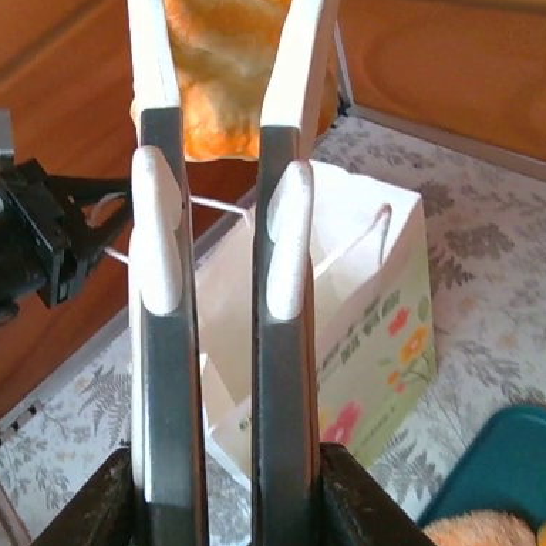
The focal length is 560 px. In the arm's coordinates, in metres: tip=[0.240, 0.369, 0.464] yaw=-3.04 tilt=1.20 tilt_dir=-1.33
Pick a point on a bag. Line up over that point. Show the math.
Bag: pixel (374, 374)
Spot straight below the gripper: (225, 472)
Error right in the image ~ 0.017 m
Error up in the image ~ 0.200 m
Image right, in the arm's axes = (cos(yaw), sin(yaw)) = (cos(-3.04), sin(-3.04)) = (-0.995, -0.101)
Image up, in the arm's axes = (-sin(yaw), cos(yaw)) = (0.101, -0.995)
Move = error right * image right + error up * image up = 0.017 * (-0.995, -0.101) + 0.200 * (0.101, -0.995) = (0.003, -0.201) m
New position = tip + move = (0.240, 0.369) + (0.003, -0.201) = (0.243, 0.168) m
Length of the move = sqrt(0.003**2 + (-0.201)**2) = 0.201 m
Lined up before moving (within 0.02 m)? 0.201 >= 0.02, so no
